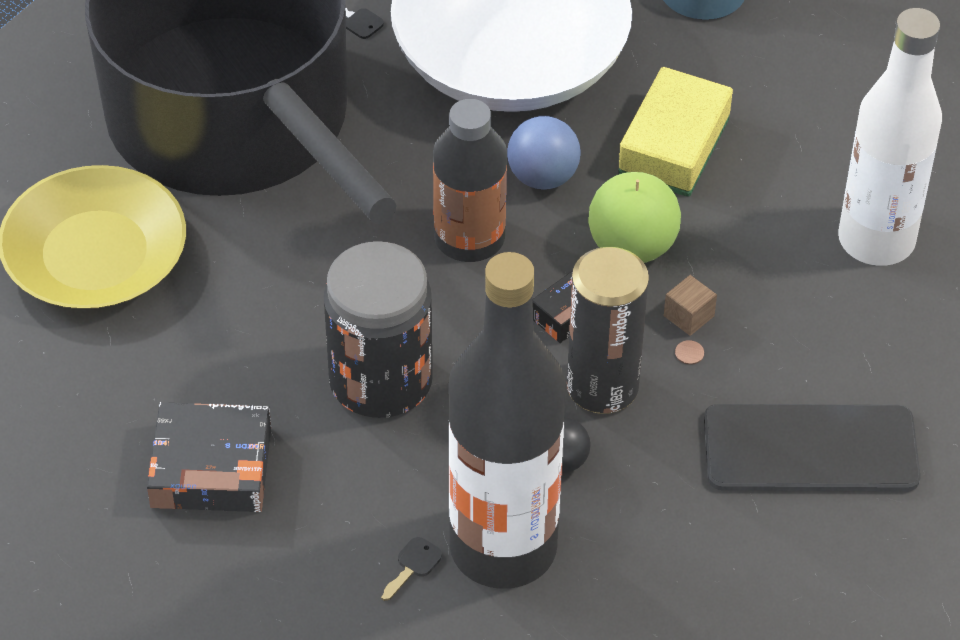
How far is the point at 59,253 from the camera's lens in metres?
2.00

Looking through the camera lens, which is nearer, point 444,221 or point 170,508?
point 170,508

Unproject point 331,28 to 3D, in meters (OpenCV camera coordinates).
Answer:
(-0.119, -0.233, 2.089)

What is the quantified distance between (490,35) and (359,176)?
32.1 centimetres

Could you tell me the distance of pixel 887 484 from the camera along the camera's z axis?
1.86 m

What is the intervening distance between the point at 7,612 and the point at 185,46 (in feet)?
1.79

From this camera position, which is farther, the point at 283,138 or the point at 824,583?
the point at 283,138

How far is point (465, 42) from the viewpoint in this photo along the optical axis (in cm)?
213.7

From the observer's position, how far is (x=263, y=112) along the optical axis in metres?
1.97

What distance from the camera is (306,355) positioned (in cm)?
194.0

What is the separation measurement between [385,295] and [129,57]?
1.380 feet

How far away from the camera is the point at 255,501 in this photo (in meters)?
1.84

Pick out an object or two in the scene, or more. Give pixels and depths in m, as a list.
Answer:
- pot (234, 123): 1.972 m
- can (606, 329): 1.826 m

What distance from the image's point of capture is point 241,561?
5.994ft

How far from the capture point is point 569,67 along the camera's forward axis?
211.8cm

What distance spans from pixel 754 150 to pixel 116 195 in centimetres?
50.3

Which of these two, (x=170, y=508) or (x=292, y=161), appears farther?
(x=292, y=161)

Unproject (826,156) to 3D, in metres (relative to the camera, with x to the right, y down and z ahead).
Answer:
(0.274, -0.129, 2.067)
